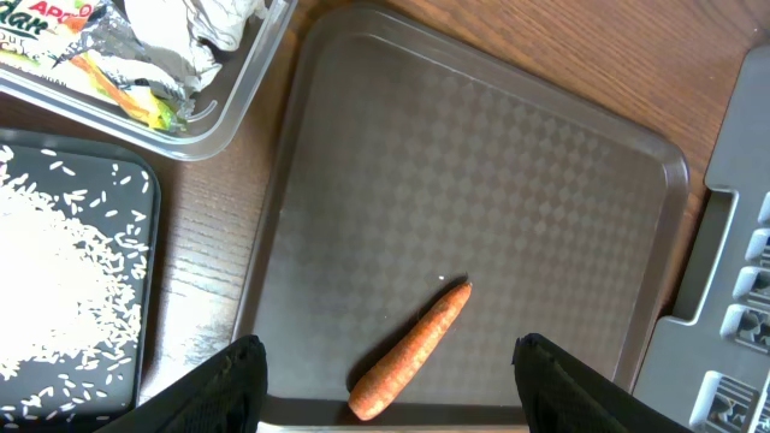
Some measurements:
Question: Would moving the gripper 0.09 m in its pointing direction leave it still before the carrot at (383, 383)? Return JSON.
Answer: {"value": true}

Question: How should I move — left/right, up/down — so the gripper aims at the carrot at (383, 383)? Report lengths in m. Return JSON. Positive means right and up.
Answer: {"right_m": -0.003, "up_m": -0.164}

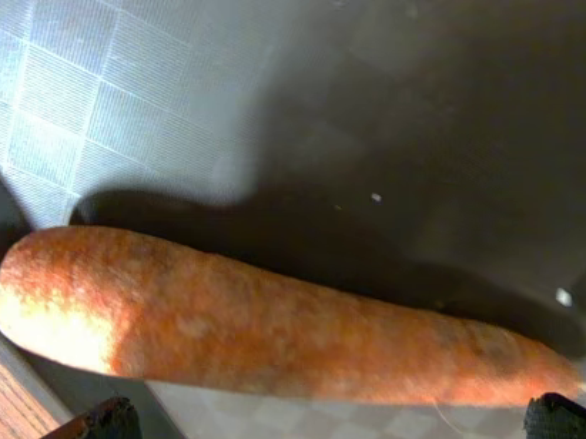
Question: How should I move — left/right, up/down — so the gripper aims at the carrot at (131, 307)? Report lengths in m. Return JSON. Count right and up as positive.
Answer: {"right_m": -0.034, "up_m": 0.029}

